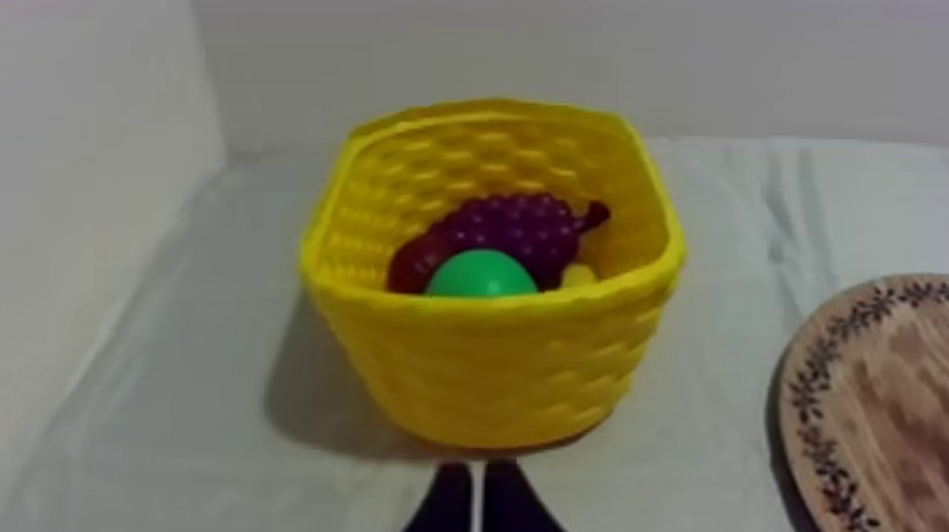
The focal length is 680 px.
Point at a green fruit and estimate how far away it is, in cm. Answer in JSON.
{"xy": [478, 274], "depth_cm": 39.8}
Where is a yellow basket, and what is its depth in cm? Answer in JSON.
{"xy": [485, 371], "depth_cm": 32.1}
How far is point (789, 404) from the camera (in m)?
0.360
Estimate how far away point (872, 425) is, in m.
0.343
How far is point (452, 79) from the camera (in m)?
0.651
